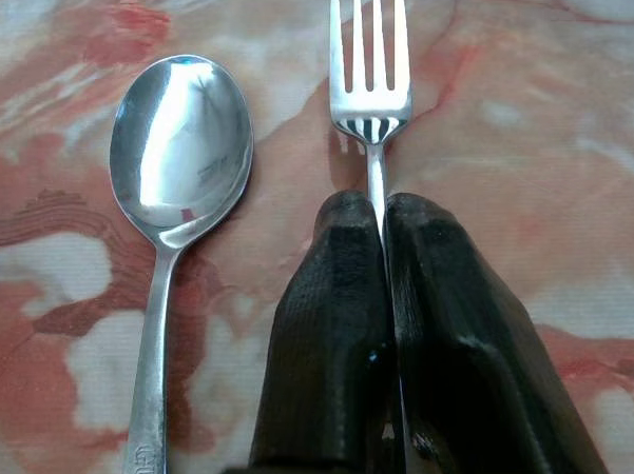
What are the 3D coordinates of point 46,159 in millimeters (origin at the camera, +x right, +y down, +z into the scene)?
(-87, -25, 136)

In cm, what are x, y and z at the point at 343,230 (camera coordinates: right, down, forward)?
(0.5, -0.1, 8.4)

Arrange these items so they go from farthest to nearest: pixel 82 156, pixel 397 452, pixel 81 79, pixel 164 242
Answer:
pixel 81 79 > pixel 82 156 > pixel 164 242 > pixel 397 452

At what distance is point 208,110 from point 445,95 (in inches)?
3.05

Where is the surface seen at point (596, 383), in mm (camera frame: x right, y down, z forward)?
(60, 32, 94)

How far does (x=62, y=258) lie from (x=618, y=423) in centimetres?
13.8

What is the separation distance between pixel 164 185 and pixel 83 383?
2.00 inches

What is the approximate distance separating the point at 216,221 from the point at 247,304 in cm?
2.4

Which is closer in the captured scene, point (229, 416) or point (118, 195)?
point (229, 416)

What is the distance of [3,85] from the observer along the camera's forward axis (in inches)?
6.16

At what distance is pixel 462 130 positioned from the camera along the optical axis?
0.13m

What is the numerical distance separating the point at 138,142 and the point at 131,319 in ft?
0.16

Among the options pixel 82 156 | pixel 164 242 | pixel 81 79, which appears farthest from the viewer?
pixel 81 79

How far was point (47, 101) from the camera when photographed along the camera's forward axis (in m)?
0.15

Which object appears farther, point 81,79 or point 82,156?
point 81,79

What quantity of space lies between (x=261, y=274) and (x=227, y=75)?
0.06 metres

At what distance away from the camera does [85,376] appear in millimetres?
99

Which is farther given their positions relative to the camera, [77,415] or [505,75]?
[505,75]

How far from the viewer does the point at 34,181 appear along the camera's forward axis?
132mm

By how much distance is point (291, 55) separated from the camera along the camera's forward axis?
15.5cm

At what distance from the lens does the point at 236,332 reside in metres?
0.10

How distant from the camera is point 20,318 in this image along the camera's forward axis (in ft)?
0.36

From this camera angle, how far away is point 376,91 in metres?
0.14
